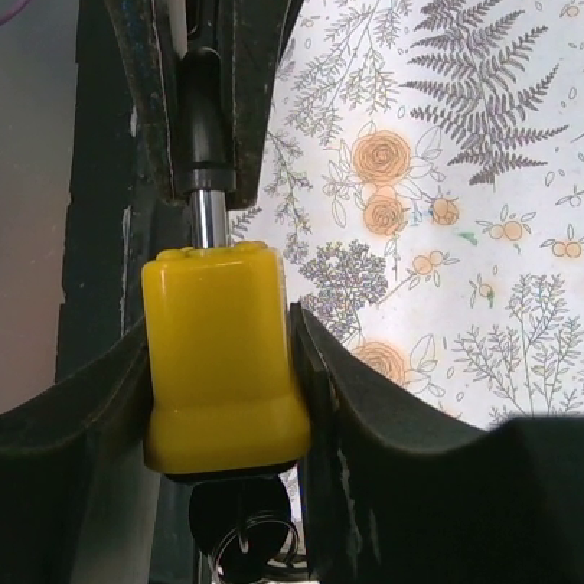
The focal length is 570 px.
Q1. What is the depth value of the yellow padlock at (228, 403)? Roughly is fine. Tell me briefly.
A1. The yellow padlock at (228, 403) sits 9 centimetres from the camera.

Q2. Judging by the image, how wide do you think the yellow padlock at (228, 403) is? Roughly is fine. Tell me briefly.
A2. The real-world width of the yellow padlock at (228, 403) is close to 2 centimetres.

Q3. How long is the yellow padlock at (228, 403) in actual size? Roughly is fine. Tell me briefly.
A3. The longest side of the yellow padlock at (228, 403) is approximately 4 centimetres.

